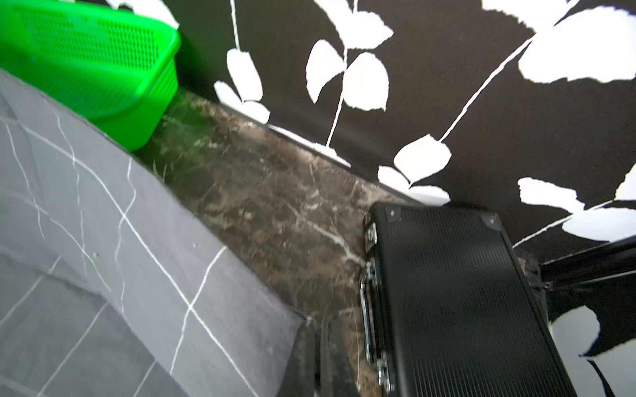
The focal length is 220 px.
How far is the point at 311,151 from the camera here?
18.07 inches

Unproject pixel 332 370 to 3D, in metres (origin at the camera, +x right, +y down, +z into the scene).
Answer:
(0.005, 0.046, 0.066)

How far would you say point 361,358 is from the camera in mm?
283

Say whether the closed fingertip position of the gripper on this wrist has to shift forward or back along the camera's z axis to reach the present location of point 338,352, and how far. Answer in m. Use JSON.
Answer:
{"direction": "back", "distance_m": 0.022}

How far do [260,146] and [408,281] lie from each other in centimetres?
33.8

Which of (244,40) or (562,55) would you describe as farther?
(244,40)

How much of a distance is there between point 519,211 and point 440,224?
155 mm

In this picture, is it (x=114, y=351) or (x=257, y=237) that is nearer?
(x=114, y=351)

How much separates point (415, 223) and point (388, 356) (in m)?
0.163

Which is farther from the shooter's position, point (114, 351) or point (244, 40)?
point (244, 40)

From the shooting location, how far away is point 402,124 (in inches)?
13.76

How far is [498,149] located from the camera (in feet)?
1.023

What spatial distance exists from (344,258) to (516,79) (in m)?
0.295

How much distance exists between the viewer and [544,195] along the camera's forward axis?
12.89 inches

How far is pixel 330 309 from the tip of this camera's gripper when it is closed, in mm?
231

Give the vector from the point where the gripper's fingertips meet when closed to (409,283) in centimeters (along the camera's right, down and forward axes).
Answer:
(11.8, 4.3, 18.4)

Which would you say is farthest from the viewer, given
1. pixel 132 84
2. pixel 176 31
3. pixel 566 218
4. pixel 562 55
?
pixel 132 84

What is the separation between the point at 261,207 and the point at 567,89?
404 millimetres

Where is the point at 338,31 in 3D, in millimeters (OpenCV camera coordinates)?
(32, -213, 297)

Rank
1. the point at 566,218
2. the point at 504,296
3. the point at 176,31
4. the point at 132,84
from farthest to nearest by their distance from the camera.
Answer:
the point at 132,84 → the point at 176,31 → the point at 566,218 → the point at 504,296

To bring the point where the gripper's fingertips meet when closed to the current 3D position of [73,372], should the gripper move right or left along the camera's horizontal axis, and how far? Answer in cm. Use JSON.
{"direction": "left", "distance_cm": 25.1}

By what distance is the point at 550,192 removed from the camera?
0.321m

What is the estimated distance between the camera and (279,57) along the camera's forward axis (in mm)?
361

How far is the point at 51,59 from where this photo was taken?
46.0cm

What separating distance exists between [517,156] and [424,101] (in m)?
0.146

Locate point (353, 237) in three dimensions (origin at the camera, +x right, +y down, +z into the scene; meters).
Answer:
(0.064, 0.054, 0.367)

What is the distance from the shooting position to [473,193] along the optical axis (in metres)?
0.377
